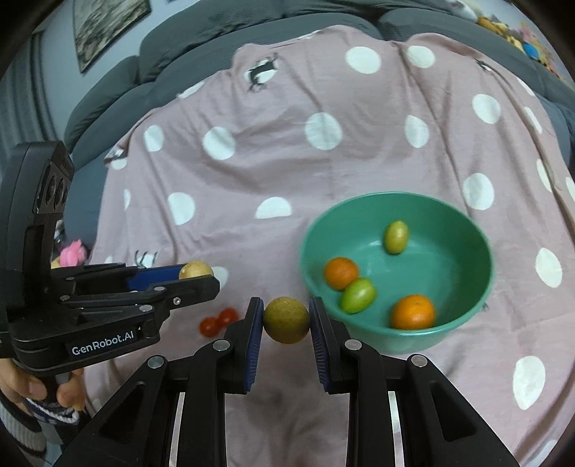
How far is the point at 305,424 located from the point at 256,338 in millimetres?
114

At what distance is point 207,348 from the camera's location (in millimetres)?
75

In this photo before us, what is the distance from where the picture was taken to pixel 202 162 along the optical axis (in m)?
0.412

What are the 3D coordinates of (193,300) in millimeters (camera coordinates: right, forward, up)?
(-60, 131, -35)

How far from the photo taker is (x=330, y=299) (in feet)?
0.803

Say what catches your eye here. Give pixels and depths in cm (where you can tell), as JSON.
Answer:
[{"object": "pink toy", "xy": [73, 252]}, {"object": "grey sofa", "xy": [215, 43]}, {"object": "brownish-green round fruit", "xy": [286, 319], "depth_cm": 10.6}]

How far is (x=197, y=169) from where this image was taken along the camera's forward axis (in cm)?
42.3

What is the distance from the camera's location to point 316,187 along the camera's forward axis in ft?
1.334

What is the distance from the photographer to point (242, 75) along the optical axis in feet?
1.119

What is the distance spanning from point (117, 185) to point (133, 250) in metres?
0.238

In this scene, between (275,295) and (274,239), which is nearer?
(275,295)

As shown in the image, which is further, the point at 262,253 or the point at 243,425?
the point at 262,253

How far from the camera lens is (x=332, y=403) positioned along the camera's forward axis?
0.506 ft

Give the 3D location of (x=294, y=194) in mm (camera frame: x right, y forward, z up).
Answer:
(15, 419, 100)

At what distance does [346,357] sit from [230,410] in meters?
0.162

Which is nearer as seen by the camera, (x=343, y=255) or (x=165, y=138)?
(x=343, y=255)

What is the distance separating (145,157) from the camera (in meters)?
0.421

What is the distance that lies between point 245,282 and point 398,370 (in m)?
0.272
